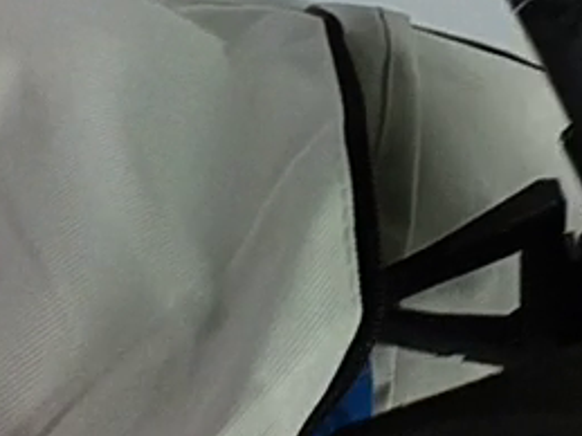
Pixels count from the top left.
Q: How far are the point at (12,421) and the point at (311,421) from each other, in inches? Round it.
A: roughly 3 inches
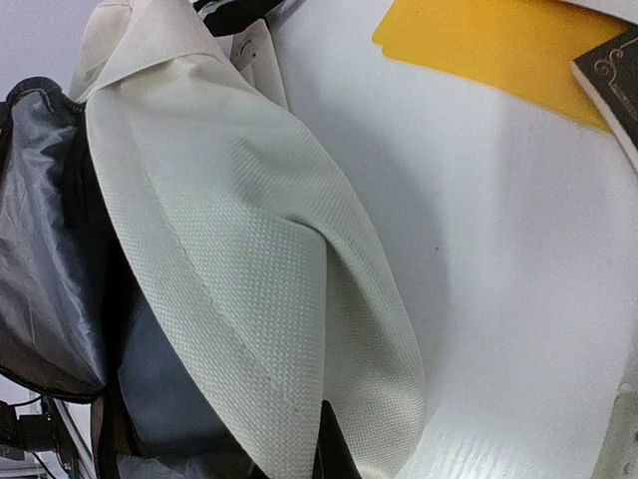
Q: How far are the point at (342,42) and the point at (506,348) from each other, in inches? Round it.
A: roughly 7 inches
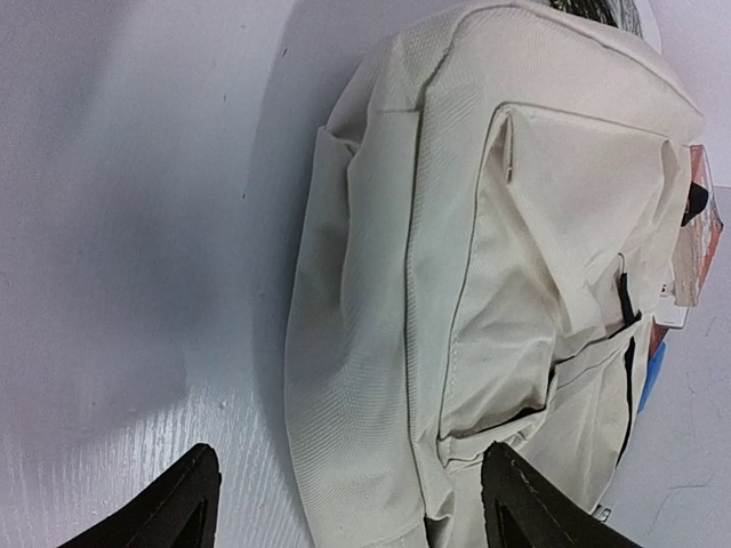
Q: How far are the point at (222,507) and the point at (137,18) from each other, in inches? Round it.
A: roughly 7 inches
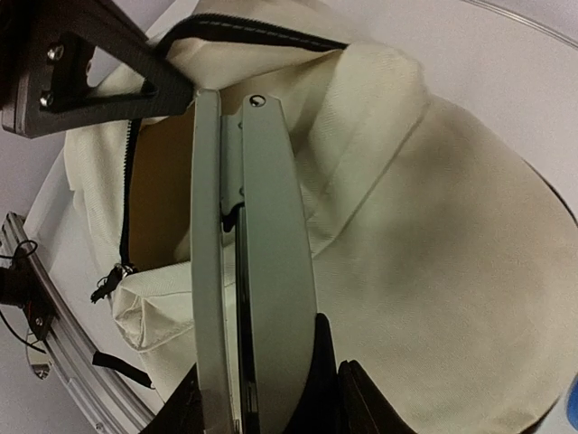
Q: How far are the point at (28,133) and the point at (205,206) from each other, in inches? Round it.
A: roughly 4 inches
